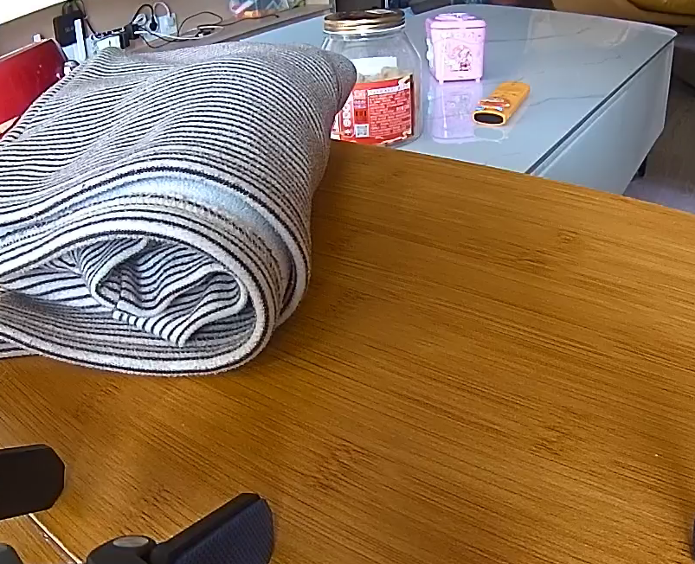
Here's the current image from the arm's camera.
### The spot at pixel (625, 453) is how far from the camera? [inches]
approx. 6 inches

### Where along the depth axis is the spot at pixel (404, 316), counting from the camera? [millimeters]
approx. 226 millimeters

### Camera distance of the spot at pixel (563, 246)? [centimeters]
approx. 25 centimeters

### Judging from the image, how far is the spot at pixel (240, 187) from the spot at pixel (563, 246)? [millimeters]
approx. 136 millimeters

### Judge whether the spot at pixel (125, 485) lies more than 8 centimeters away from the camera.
yes

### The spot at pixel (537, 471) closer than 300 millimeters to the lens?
yes

